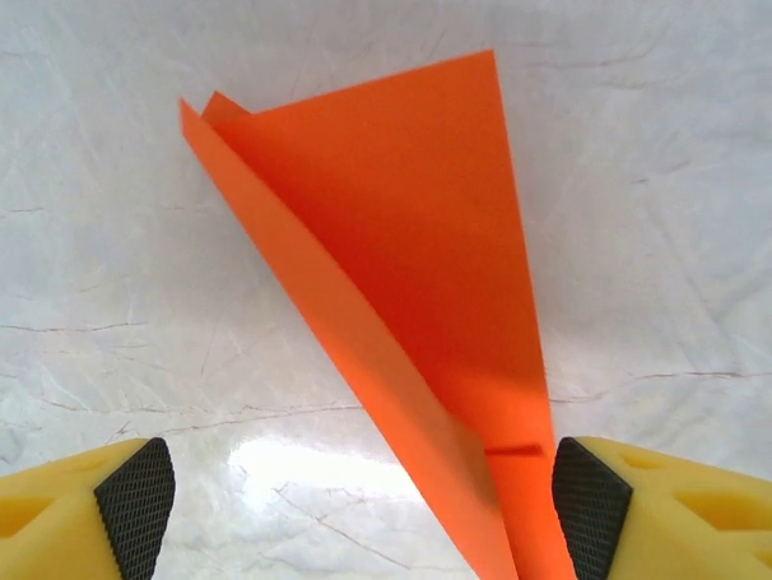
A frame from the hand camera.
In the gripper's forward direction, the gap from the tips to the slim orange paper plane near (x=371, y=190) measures 6 centimetres.
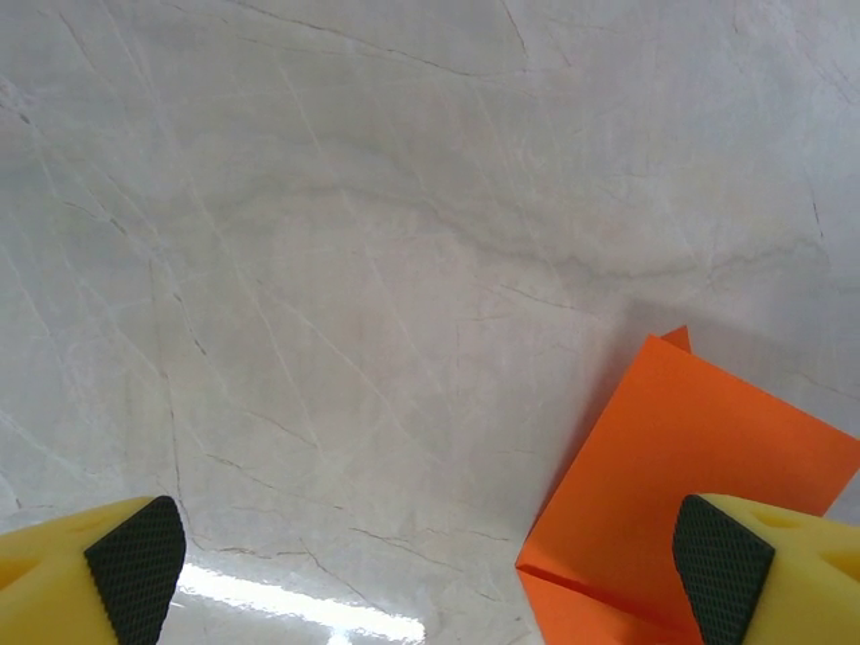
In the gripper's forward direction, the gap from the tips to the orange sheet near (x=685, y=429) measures 8 centimetres.
